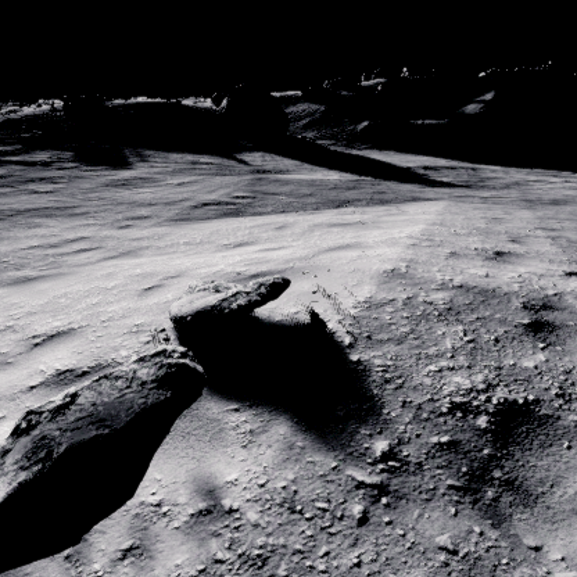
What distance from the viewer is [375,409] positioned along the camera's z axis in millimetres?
2892

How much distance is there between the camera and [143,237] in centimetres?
932

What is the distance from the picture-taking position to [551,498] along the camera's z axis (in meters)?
2.37

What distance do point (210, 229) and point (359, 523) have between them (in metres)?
8.00

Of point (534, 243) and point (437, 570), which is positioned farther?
point (534, 243)

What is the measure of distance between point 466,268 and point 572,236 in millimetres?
4746

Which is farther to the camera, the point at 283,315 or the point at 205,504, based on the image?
the point at 283,315

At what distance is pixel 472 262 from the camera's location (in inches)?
222

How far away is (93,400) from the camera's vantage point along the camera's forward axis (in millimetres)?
1964

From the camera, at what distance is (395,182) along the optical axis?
60.2 ft

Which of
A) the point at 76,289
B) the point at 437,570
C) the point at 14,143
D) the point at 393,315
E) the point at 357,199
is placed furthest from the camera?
the point at 14,143

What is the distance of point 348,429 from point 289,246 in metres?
4.82

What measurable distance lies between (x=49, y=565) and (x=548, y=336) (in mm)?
3824

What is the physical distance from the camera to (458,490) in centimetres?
238

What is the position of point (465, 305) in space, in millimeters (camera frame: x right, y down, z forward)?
(1586, 166, 4208)

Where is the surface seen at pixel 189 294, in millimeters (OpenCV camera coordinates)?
(-996, 65, 4317)

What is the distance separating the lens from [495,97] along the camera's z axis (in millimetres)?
72288

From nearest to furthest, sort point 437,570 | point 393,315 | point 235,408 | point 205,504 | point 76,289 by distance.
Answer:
1. point 437,570
2. point 205,504
3. point 235,408
4. point 393,315
5. point 76,289

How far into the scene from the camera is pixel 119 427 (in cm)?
181

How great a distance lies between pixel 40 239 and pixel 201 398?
858cm

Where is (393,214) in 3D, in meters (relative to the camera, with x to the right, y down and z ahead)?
(2.29, -1.65, 10.29)

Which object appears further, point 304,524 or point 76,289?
point 76,289

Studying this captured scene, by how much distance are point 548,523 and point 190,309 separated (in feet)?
9.16
